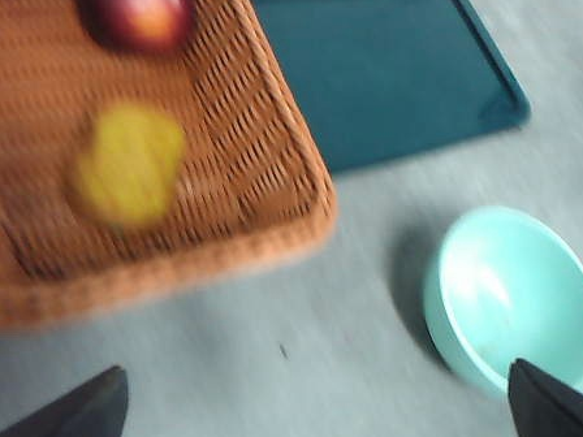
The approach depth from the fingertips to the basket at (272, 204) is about nine inches.
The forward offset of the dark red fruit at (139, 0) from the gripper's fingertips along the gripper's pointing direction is ten inches.
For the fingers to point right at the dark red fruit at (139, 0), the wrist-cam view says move up.
